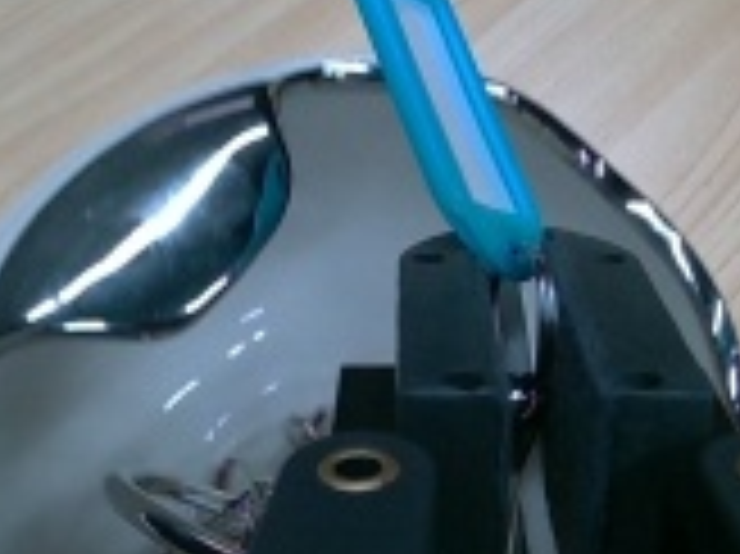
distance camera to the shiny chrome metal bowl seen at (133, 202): 128 millimeters
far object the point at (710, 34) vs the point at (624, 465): the point at (710, 34)
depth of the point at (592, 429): 82 millimeters
